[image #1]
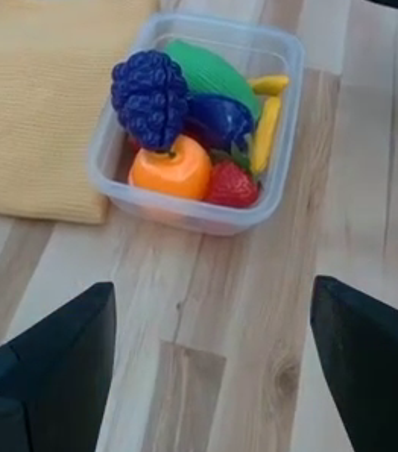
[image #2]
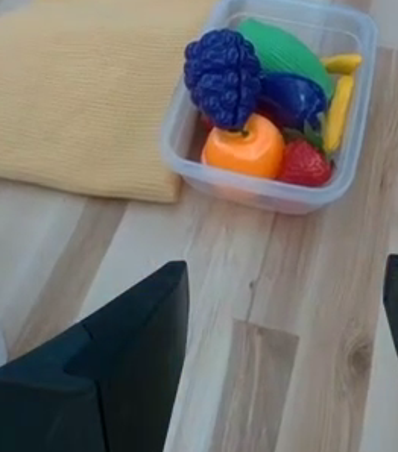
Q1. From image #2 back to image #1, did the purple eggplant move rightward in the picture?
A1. no

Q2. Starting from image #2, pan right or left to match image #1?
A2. right

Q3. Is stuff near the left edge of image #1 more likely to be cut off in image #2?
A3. no

